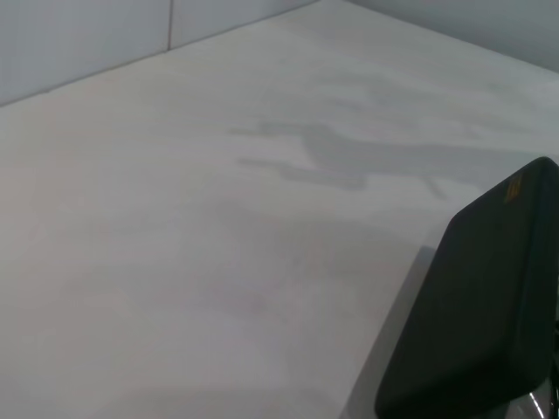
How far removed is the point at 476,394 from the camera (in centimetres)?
18.0

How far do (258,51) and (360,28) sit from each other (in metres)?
0.20

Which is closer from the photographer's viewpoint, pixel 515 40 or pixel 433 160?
pixel 433 160

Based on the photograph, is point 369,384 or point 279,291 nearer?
point 369,384

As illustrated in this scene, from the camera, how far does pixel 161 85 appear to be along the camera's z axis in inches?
17.38

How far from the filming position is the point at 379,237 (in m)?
0.33

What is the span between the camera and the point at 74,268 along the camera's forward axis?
262 millimetres

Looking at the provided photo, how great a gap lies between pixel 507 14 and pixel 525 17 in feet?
0.07

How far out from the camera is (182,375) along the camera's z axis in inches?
8.84

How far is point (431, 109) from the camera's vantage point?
1.681 feet

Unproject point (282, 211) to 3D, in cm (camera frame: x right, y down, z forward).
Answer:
(0.6, 0.0, 33.2)

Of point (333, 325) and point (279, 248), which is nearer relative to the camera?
point (333, 325)

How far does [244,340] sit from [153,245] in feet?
0.25

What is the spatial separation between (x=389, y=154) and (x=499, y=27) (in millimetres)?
406

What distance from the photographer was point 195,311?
0.25 m

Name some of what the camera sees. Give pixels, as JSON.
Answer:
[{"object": "case", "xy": [480, 324]}]

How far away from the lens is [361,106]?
48.6cm

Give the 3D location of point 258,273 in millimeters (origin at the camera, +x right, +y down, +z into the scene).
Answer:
(-8, 33, 283)
